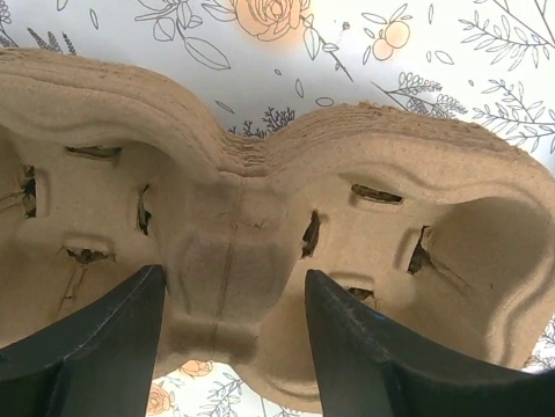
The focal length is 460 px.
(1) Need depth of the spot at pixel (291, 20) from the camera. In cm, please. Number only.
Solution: 18.1
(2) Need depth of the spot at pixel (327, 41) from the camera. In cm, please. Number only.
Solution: 18.5
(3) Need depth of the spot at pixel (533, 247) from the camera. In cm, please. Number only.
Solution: 14.4
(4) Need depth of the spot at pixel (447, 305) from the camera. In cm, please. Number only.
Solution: 17.1
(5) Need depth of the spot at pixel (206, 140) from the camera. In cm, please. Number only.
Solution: 12.6
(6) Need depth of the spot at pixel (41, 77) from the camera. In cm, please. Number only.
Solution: 11.6
